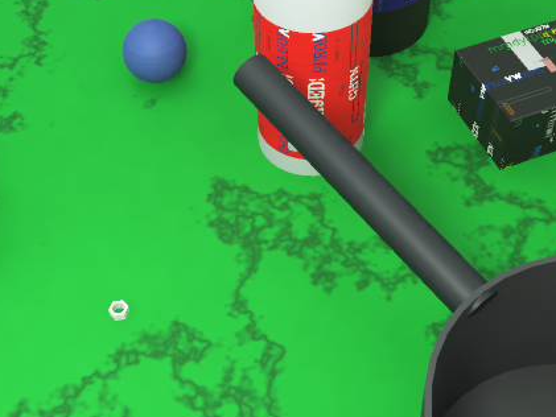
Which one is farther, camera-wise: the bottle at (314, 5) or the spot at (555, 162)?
The spot at (555, 162) is further.
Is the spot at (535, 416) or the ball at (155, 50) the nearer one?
The spot at (535, 416) is closer.
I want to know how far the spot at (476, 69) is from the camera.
Looks like 650 millimetres.
